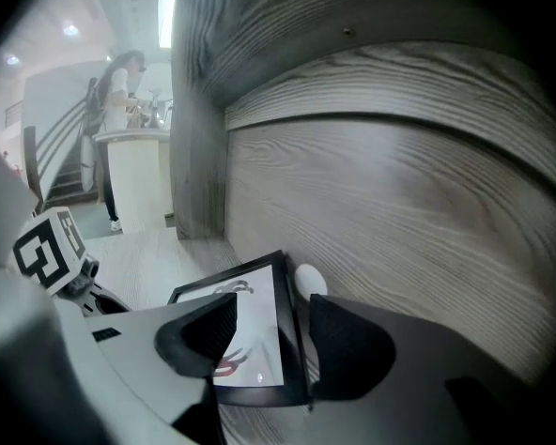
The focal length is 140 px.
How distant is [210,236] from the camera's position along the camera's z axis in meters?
0.385

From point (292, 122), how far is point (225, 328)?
0.195m

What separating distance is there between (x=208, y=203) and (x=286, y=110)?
298 millimetres

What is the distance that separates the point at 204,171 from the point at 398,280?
38.3 centimetres

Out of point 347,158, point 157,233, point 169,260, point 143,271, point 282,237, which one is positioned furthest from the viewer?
point 157,233

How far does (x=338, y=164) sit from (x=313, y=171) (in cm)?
2.8

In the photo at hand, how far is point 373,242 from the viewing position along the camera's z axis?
0.094 m

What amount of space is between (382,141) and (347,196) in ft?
0.160

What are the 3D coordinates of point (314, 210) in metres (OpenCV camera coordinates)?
(0.035, -0.011, 0.136)

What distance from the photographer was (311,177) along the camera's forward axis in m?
0.134

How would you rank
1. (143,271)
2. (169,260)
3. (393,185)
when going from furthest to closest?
(169,260) > (143,271) > (393,185)

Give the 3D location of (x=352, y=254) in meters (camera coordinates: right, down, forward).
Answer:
(0.062, 0.027, 0.109)

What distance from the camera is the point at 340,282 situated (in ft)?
0.394

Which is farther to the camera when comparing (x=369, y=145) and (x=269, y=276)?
(x=269, y=276)

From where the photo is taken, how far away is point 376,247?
0.305 ft

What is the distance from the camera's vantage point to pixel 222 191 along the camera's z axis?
35.4 centimetres

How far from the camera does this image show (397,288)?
8.0 cm

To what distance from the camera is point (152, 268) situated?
0.760 feet

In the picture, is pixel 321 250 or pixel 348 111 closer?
pixel 348 111

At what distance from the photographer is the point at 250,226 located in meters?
0.255

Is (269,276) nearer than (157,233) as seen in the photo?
Yes

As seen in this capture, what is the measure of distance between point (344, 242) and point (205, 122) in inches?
13.94

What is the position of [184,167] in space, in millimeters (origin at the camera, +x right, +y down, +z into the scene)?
(-211, -126, 275)
